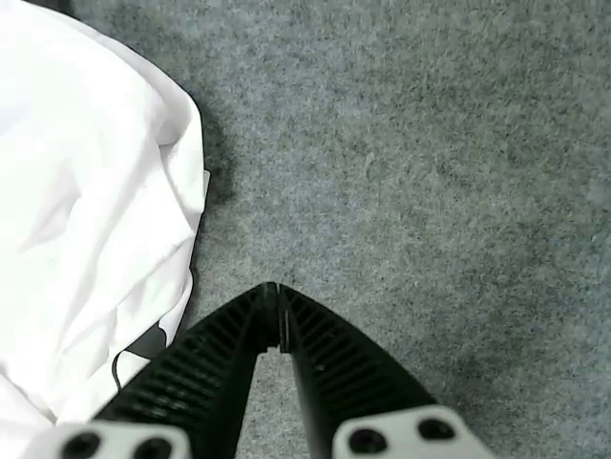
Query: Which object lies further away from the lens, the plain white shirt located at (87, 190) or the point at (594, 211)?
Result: point at (594, 211)
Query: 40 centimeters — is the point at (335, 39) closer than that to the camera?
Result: yes
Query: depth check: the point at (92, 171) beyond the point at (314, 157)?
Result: no
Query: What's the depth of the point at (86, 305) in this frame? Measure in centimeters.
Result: 21.1
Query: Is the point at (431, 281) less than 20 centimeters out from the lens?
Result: no
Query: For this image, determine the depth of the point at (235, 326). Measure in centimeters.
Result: 11.0
